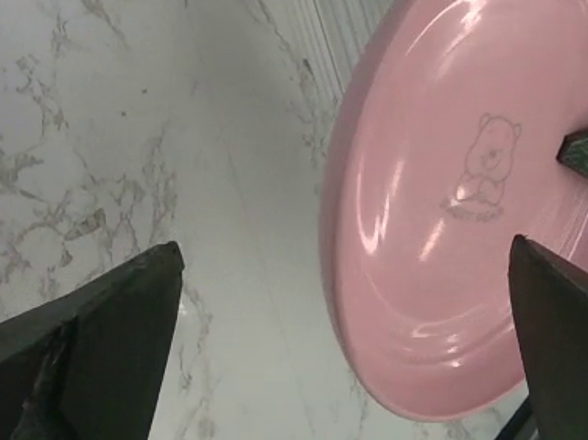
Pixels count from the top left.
**Question:** The pink plate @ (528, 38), left of the hand or right of it?
**Answer:** right

**Question:** Would moving the gripper 60 millimetres in its pointing direction leave it still before the pink plate? Write 1 for yes and 0 for no.
**Answer:** 1

